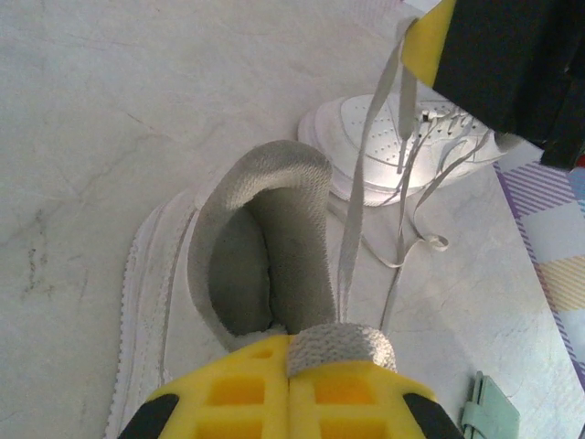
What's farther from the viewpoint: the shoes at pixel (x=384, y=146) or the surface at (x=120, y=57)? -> The shoes at pixel (x=384, y=146).
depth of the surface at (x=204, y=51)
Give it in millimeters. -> 292 millimeters.
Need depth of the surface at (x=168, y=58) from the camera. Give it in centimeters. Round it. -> 27 centimeters.
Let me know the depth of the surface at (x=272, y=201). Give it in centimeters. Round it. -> 16 centimeters.
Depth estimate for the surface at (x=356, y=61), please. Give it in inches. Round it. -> 17 inches.
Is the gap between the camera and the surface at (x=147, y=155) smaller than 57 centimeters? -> Yes.
